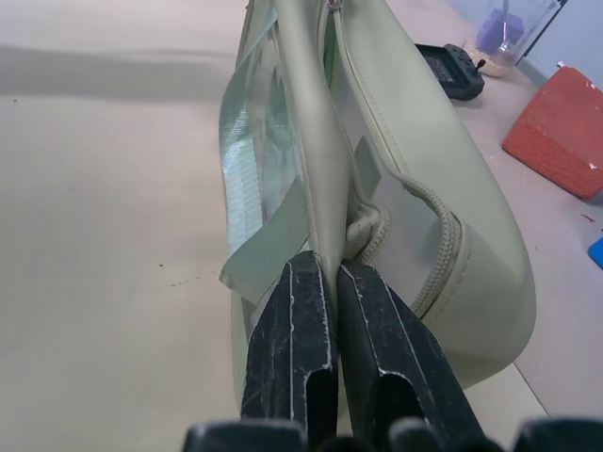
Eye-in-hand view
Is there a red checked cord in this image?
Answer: No
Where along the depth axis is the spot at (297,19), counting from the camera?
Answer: 5.2 inches
